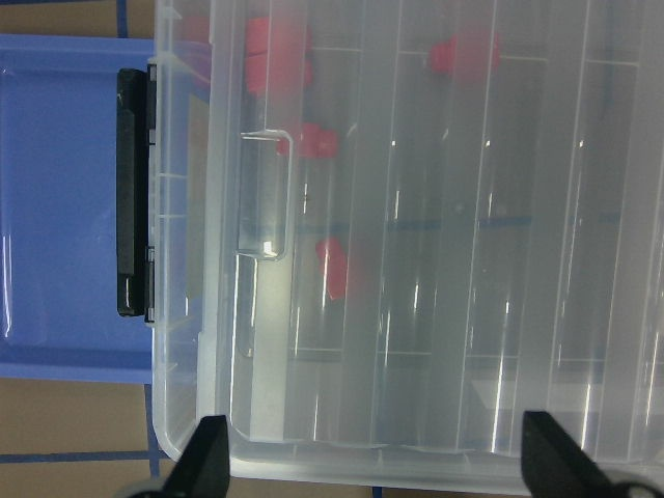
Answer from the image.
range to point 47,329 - 50 centimeters
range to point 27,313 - 49 centimeters
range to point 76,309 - 49 centimeters
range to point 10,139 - 48 centimeters
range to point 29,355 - 49 centimeters
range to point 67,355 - 49 centimeters
